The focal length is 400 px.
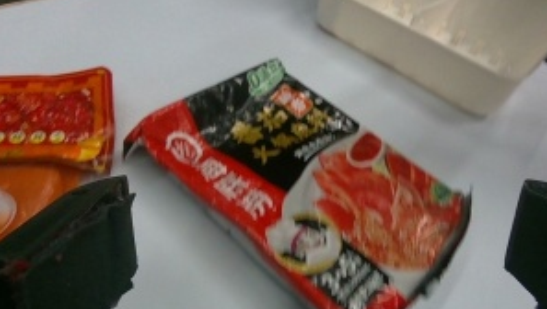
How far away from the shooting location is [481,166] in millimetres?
335

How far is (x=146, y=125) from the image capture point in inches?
10.10

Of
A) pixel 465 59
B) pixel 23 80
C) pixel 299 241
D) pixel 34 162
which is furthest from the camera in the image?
pixel 465 59

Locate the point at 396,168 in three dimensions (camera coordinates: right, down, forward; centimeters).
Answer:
(8.4, 1.0, 26.9)

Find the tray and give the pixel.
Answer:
(446, 37)

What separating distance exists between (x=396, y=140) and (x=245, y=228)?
17.7 cm

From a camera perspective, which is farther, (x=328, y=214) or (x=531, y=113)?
(x=531, y=113)

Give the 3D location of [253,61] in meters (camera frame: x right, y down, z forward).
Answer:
(-0.019, -0.087, 0.384)

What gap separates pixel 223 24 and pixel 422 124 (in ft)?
0.725

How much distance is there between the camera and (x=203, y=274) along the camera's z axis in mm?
225

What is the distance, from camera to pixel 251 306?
0.711ft

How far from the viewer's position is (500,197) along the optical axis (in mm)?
312

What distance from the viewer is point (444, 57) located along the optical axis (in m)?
0.365

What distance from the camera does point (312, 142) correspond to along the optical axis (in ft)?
0.909

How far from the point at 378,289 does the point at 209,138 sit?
0.149 m

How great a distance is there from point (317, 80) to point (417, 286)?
0.227m

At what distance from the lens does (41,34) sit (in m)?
0.356

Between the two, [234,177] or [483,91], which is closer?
[234,177]
